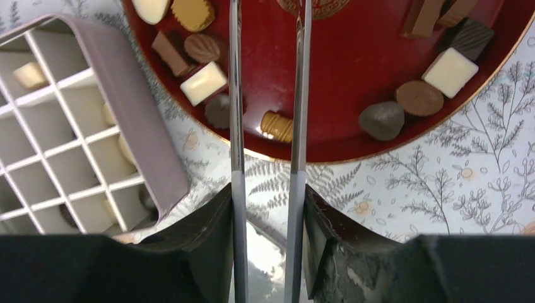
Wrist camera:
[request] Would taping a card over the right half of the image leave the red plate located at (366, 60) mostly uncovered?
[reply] no
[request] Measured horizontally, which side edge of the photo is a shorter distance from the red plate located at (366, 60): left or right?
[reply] right
